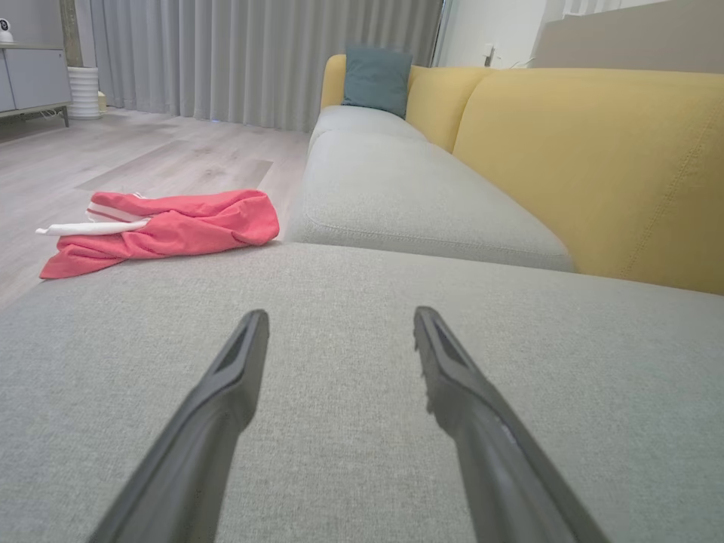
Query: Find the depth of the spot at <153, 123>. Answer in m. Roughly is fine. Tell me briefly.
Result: The depth is 3.0m.
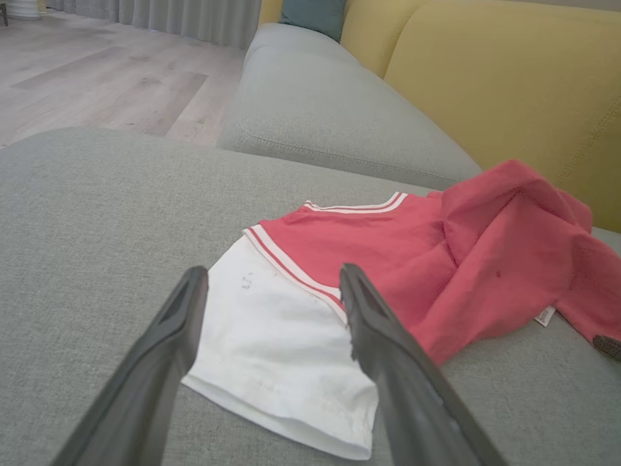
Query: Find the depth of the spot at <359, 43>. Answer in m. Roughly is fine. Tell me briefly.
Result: The depth is 2.0m.
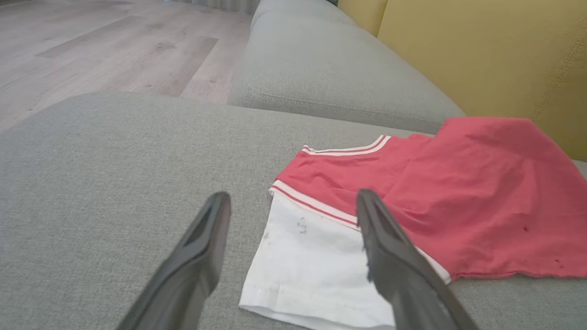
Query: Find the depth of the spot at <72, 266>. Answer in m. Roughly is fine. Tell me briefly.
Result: The depth is 0.2m.
